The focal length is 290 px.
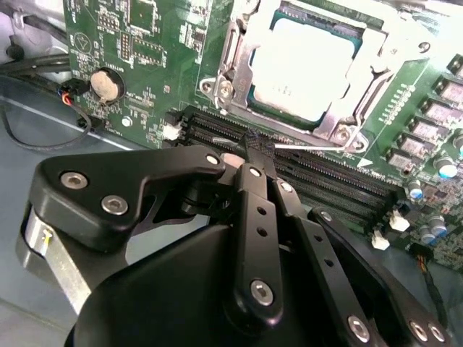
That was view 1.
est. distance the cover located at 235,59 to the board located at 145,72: 0.061 metres
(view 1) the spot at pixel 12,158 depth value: 0.179 metres
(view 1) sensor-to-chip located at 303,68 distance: 0.141 metres
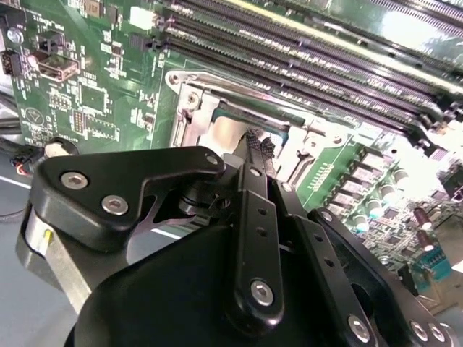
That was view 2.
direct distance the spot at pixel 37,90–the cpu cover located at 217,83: 0.112 metres
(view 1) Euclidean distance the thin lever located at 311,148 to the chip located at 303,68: 0.049 metres
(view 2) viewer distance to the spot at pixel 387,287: 0.089 metres
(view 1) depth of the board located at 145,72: 0.177 metres
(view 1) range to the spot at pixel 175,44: 0.161 metres
